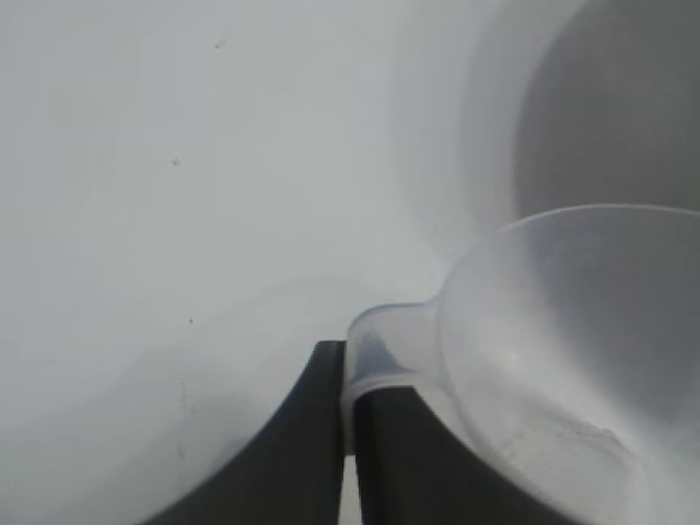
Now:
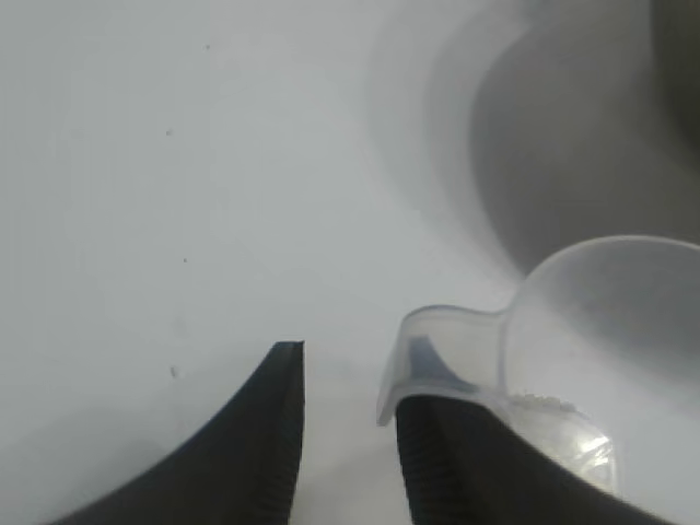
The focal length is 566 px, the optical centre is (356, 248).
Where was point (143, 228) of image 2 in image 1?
[144, 267]
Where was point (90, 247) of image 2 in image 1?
[92, 292]
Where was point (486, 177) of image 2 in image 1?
[525, 186]
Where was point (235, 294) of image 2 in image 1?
[238, 344]
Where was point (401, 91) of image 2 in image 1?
[427, 71]
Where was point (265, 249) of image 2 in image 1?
[269, 289]
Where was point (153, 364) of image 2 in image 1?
[158, 424]
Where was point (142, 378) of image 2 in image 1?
[148, 440]
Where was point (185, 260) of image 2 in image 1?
[186, 305]
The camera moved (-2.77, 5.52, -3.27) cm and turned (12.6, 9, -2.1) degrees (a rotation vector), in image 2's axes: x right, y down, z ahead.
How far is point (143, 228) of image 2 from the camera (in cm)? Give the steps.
In image 1: (144, 267)
Lens distortion: small
Corrected for the turn = (144, 267) rotated by (-12.6, -9, 2.1) degrees = (23, 391)
Disparity in y = 391 − 228 = 163 px
Pixels from centre = 391 − 248 = 143 px
Depth = (focal length × move down − pixels from centre × move ahead) / disparity = (566 × 5.52 − 143 × (-3.27)) / 163 = (3124.32 − (-467.61)) / 163 = 3591.93 / 163 = 22.0 cm
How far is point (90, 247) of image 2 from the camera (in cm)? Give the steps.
In image 1: (92, 292)
Lens distortion: small
Corrected for the turn = (92, 292) rotated by (-12.6, -9, 2.1) degrees = (-45, 419)
Disparity in y = 419 − 247 = 172 px
Pixels from centre = 419 − 248 = 171 px
Depth = (focal length × move down − pixels from centre × move ahead) / disparity = (566 × 5.52 − 171 × (-3.27)) / 172 = (3124.32 − (-559.17)) / 172 = 3683.49 / 172 = 21.4 cm
